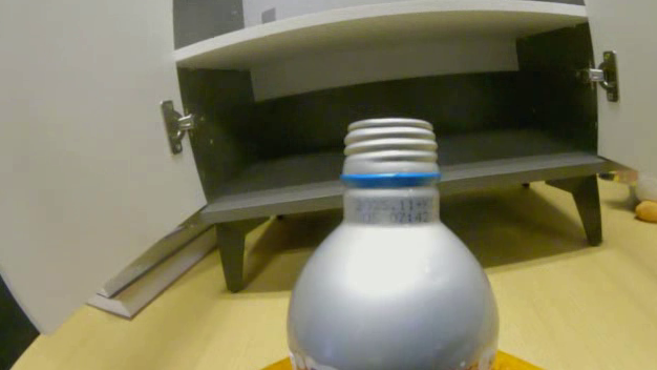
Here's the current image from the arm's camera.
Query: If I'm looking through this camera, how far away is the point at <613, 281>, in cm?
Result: about 22.1 centimetres
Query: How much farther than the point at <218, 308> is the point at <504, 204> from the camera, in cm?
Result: about 7.7 centimetres
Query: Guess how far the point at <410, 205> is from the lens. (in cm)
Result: about 8.3 centimetres
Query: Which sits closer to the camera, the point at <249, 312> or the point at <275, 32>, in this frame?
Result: the point at <275, 32>
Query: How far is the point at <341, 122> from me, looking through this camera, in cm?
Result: about 53.5 centimetres
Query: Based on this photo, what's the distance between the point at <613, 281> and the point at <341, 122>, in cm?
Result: about 45.5 centimetres
